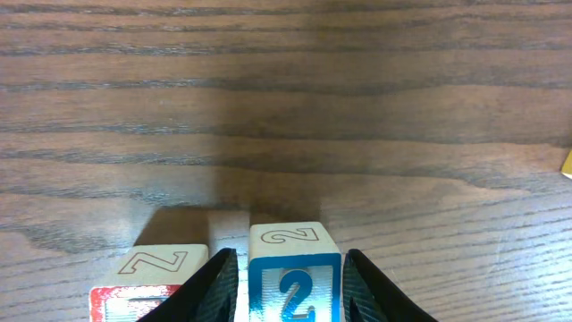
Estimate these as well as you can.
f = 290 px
The gap between the jaw tips and the block at pixel (x=295, y=256) is about 0.3 inches.
